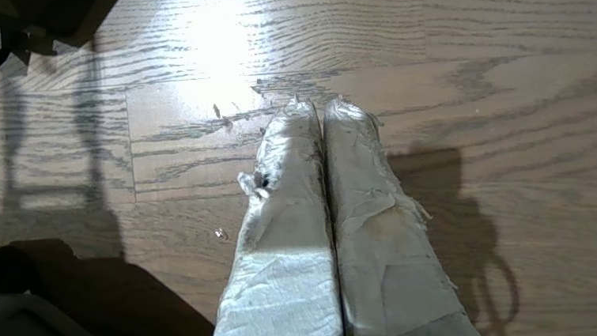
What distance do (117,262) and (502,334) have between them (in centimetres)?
43.6

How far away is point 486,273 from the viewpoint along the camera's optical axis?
0.568 metres

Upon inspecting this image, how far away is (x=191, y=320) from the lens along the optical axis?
0.578 meters

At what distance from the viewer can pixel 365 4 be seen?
1.753 feet

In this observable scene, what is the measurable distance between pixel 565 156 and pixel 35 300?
525 millimetres

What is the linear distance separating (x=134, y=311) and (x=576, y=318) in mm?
490

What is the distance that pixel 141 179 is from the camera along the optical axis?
0.559 metres

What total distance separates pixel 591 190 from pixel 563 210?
0.120 feet

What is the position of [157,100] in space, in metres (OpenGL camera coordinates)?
(-0.155, 0.074, -0.549)

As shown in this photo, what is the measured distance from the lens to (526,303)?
57.3 centimetres

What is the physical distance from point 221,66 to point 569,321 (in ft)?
1.548

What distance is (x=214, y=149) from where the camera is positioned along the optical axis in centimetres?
55.5

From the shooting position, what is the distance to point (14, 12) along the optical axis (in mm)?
427

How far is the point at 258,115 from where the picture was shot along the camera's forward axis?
0.550 metres

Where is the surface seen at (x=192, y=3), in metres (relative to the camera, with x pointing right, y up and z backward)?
(-0.114, 0.176, -0.536)

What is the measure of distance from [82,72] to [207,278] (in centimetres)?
26.7

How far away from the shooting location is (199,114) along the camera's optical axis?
1.805 ft

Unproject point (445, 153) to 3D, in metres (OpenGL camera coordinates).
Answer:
(0.155, 0.015, -0.552)
